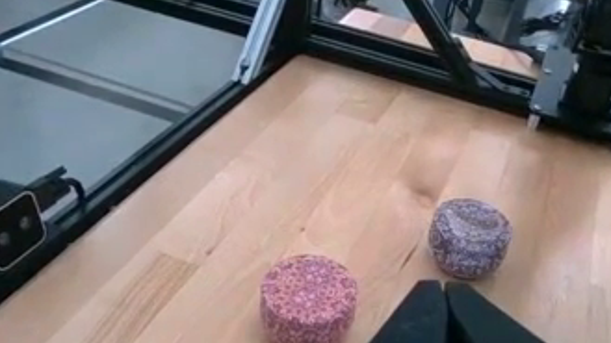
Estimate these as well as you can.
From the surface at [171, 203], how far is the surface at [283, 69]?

Roughly 267 millimeters.

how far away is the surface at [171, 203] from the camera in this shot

Roughly 512 millimeters.

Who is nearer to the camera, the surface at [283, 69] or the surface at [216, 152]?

The surface at [216, 152].

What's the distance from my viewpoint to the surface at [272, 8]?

Roughly 693 millimeters.

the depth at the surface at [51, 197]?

Roughly 462 millimeters.

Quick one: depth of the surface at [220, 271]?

Roughly 451 millimeters.

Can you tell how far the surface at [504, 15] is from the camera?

Roughly 2852 millimeters.

